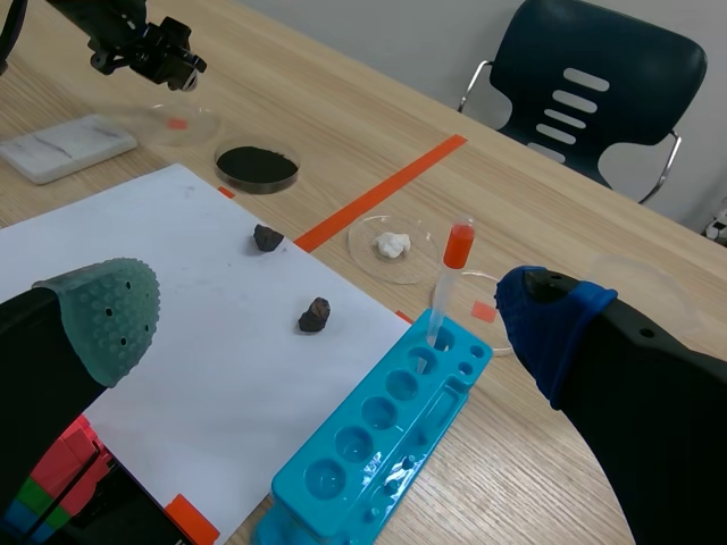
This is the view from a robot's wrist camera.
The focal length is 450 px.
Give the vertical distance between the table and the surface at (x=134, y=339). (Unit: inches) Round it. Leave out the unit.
8
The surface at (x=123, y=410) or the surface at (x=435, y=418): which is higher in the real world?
surface at (x=435, y=418)
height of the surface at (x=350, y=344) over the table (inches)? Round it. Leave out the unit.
0
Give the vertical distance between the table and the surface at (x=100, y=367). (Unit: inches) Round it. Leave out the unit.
8
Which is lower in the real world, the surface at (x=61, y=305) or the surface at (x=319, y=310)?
surface at (x=319, y=310)
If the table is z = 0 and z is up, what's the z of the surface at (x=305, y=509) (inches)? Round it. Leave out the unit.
3
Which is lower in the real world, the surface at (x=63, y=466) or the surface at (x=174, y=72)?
surface at (x=63, y=466)
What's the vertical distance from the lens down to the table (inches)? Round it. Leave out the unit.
12
